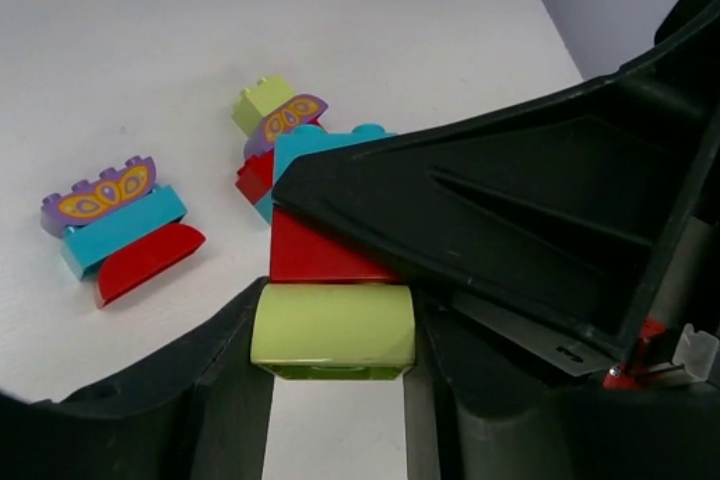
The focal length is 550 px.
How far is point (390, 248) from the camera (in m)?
0.11
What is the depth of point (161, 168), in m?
0.34
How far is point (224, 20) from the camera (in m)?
0.39
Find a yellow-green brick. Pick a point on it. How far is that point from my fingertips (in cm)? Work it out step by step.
Where the fingertips would meet: pixel (336, 291), depth: about 14.9 cm
Yellow-green brick: pixel (257, 101), depth: about 35.2 cm
Ahead = object depth - fingertip depth = 35.2 - 14.9 = 20.3 cm
Right of the fingertips: about -5.8 cm
Down from the fingertips: about -9.9 cm
Straight-line distance = sqrt(ahead^2 + right^2 + down^2) = sqrt(20.3^2 + (-5.8)^2 + (-9.9)^2) = 23.3 cm
